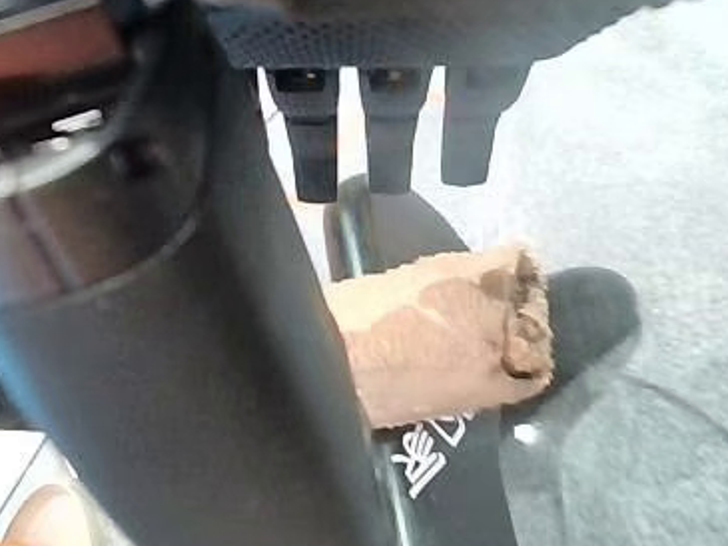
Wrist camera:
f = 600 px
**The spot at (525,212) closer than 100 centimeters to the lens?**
Yep

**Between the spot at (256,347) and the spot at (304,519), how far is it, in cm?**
2.9

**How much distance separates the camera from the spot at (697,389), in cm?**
51.8

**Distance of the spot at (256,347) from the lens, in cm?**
6.7

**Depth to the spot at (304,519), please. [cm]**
8.3

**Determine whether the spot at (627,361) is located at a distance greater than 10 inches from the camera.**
Yep

